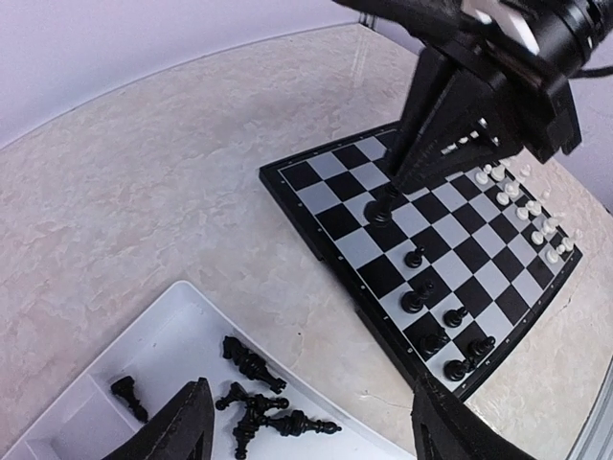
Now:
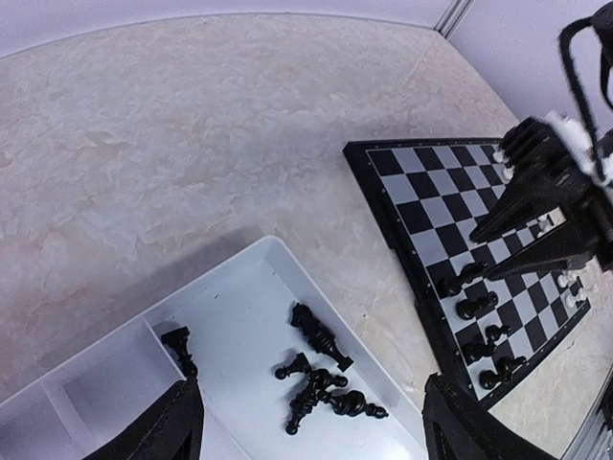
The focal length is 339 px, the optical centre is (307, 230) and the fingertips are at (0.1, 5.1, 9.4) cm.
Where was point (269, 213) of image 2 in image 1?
[193, 257]
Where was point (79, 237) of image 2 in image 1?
[42, 317]
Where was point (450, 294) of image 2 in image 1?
[391, 290]
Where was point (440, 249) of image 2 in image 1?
[372, 247]
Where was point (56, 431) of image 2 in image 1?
out of view
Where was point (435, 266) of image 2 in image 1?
[368, 266]
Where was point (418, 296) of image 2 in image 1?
[356, 301]
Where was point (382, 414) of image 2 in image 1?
[332, 429]
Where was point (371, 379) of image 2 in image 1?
[310, 396]
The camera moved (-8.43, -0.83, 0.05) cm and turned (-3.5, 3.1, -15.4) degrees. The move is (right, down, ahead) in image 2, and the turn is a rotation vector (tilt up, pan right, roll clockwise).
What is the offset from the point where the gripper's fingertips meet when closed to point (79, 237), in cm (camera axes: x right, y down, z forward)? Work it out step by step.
Match in image 1: (42, 317)
Lens distortion: too large to triangulate
Estimated depth ≈ 21.9 cm
Right of the camera ≈ -17.6 cm
Down from the camera ≈ 0.5 cm
Offset = (right, down, depth) - fingertips = (-17.6, 0.5, 21.9) - (0.1, 5.1, 9.4) = (-17.7, -4.6, 12.5) cm
Is that point where the fingertips would close? no
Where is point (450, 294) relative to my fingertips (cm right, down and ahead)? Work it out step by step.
Match in image 1: (391, 290)
Lens distortion: too large to triangulate
Estimated depth ≈ 27.0 cm
Right of the camera ≈ 12.3 cm
Down from the camera ≈ 5.5 cm
Offset = (right, down, depth) - fingertips = (12.3, 5.5, 27.0) - (0.1, 5.1, 9.4) = (12.2, 0.4, 17.6) cm
Is that point where the fingertips would close? no
